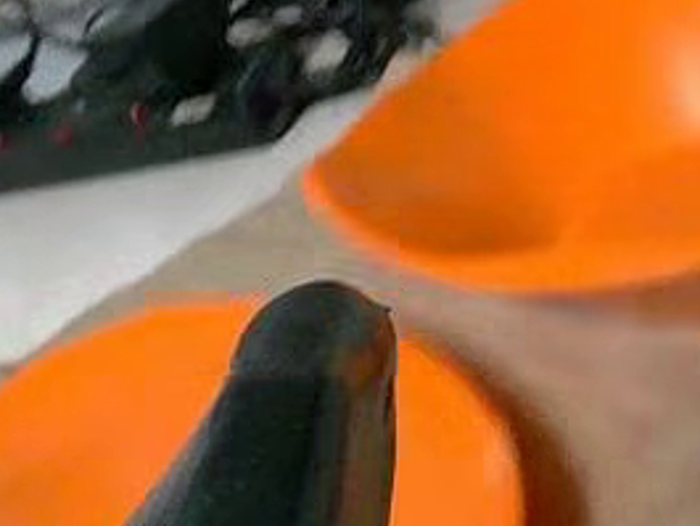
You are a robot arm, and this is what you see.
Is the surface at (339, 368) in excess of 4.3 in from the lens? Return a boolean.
False

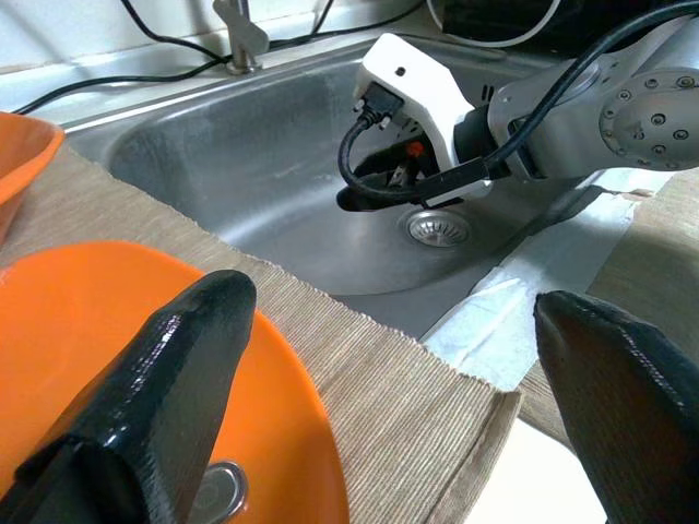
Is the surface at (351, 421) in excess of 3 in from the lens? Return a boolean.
True

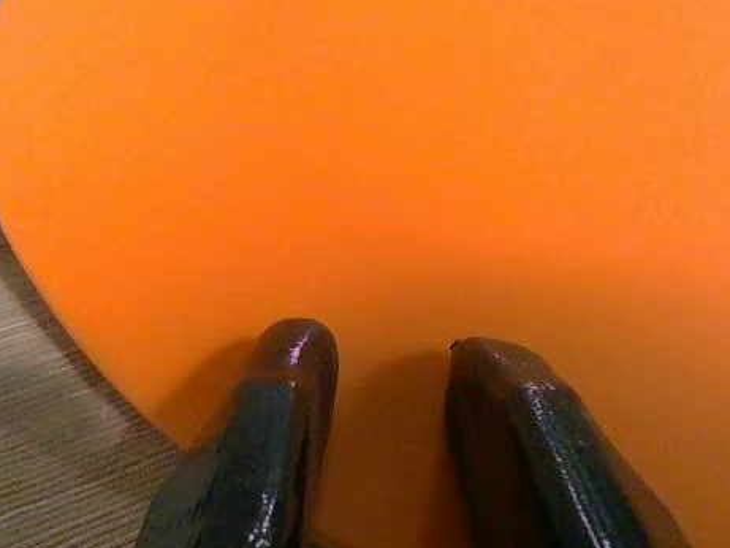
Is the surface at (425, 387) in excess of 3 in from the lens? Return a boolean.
True

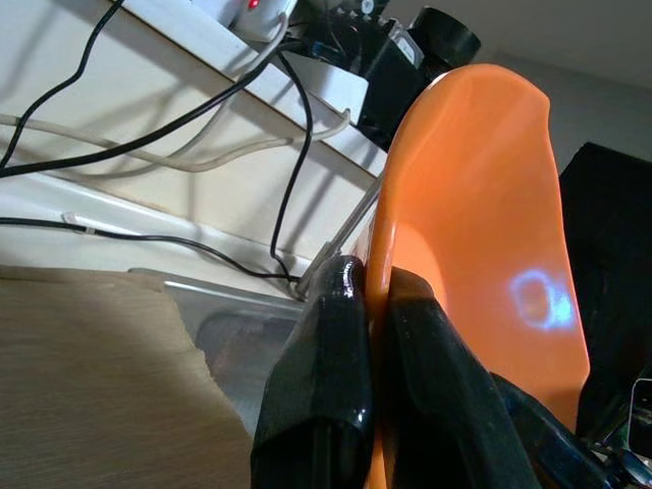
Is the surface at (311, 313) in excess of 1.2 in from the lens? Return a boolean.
True

